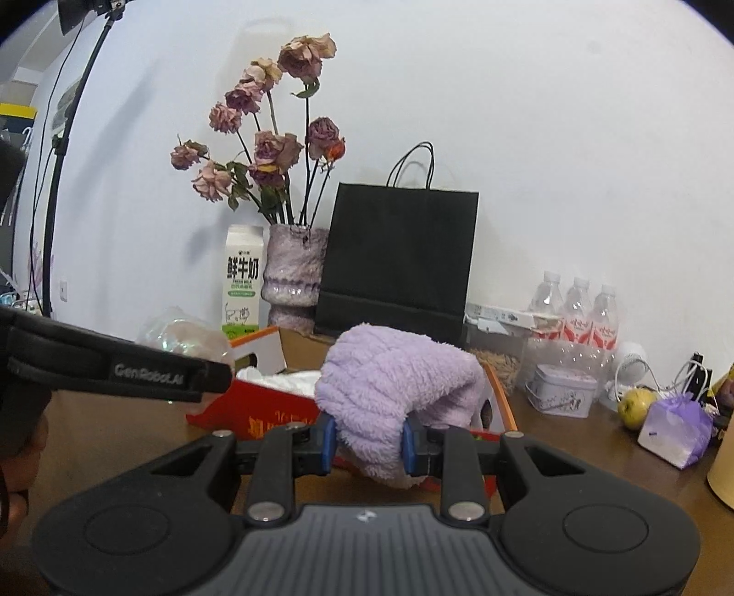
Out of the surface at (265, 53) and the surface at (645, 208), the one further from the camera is the surface at (265, 53).
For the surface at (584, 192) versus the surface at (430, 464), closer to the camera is the surface at (430, 464).
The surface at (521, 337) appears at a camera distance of fifty-one centimetres.
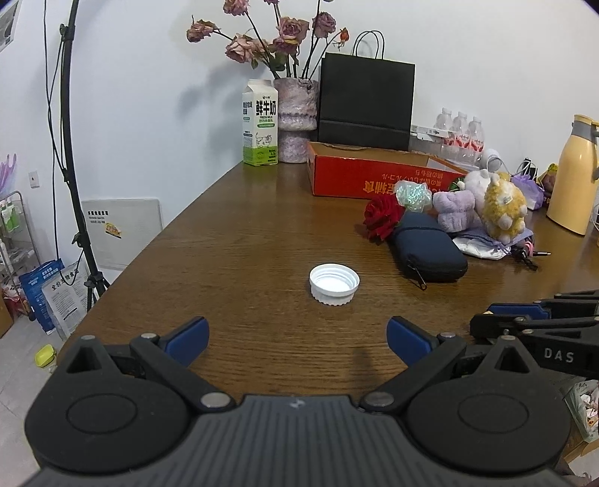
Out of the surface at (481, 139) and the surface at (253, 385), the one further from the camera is the surface at (481, 139).
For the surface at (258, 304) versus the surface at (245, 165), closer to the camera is the surface at (258, 304).
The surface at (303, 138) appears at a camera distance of seventy-two centimetres.
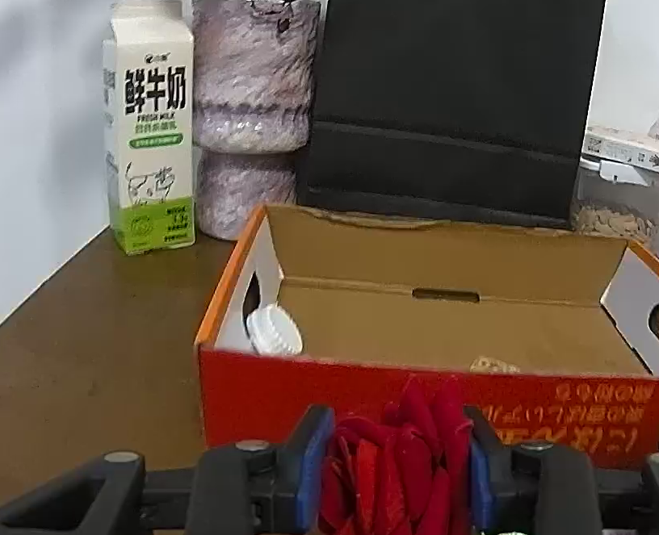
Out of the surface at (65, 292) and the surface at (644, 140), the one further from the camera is the surface at (644, 140).
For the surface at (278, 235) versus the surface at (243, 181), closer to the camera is the surface at (278, 235).
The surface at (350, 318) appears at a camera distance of forty-seven centimetres.
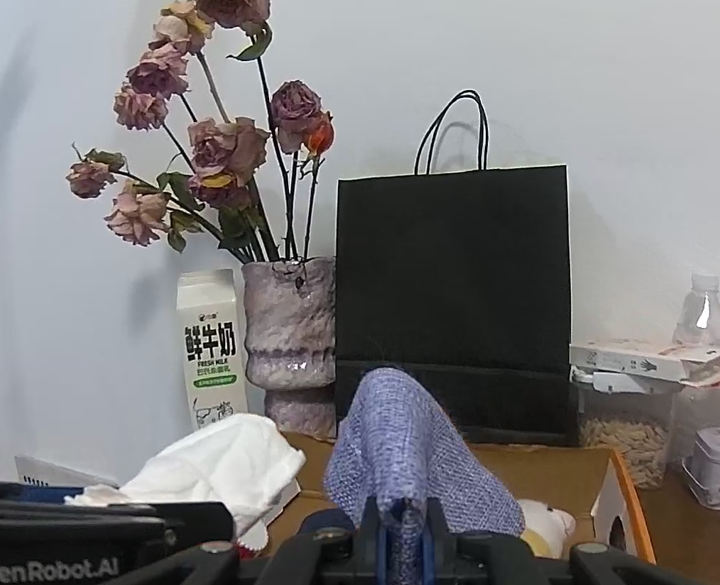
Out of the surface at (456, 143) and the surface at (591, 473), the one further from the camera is the surface at (456, 143).
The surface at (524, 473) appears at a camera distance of forty-three centimetres.
